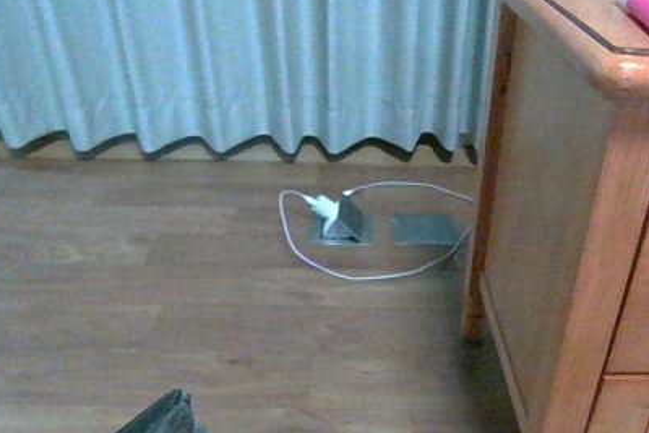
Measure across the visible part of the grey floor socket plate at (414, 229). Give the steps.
Actual size ≈ 11.6 cm
Edges: (395, 230), (455, 230)
Size in pixels = 455 - 395 = 60 px
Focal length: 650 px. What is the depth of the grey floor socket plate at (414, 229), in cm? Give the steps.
Depth = focal length · actual size / size in pixels = 650 · 11.6 / 60 = 125.7 cm
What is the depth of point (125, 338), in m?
0.947
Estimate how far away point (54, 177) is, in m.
1.368
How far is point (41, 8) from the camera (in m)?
1.263
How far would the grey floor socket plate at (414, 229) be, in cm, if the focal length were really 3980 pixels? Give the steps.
Depth = focal length · actual size / size in pixels = 3980 · 11.6 / 60 = 769.5 cm
